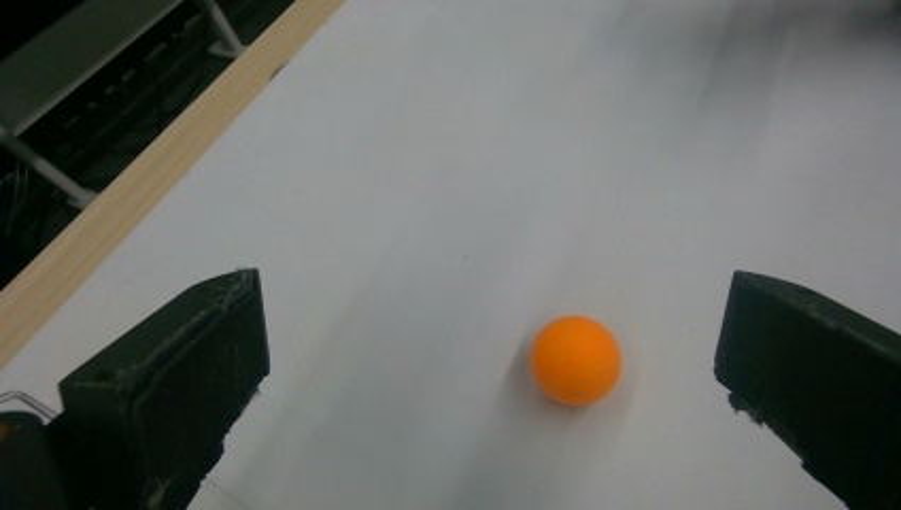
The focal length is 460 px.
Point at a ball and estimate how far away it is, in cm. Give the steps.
Location: (574, 358)
Edges: (530, 361), (621, 361)
Span in pixels = 621 - 530 = 91 px
Actual span: about 4.0 cm
Depth = focal length * actual span / span in pixels = 460 * 4.0 / 91 = 20.2 cm
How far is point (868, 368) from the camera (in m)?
0.061
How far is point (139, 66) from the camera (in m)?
1.783
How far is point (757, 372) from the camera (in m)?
0.077
